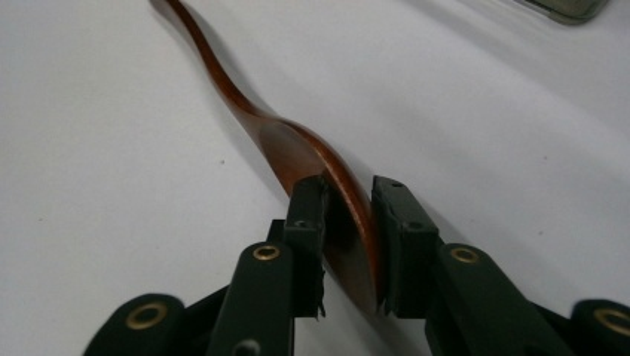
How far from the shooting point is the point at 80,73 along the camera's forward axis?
0.156m

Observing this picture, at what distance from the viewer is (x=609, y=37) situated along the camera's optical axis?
12.5 centimetres

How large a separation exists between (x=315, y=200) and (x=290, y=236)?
0.013 m

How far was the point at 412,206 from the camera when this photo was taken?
80mm

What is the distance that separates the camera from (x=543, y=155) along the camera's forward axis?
11.1cm

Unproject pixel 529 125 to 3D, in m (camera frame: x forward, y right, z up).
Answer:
(0.115, 0.078, 0.019)

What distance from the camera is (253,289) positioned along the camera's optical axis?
0.058 meters

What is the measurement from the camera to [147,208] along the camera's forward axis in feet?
0.407

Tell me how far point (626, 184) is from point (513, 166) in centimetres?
3.4

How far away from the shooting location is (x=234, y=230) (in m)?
0.116

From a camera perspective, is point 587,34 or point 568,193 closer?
point 568,193

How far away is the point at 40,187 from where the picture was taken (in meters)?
0.135

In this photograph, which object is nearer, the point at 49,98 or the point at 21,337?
the point at 21,337

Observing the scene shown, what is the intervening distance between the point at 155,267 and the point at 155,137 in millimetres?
55

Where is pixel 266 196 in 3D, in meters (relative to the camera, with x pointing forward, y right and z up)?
(0.118, -0.017, -0.006)

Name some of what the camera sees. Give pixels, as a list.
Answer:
- curved brown wooden spoon (297,156)

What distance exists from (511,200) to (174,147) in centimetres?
12.7

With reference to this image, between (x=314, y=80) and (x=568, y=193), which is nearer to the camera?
(x=568, y=193)
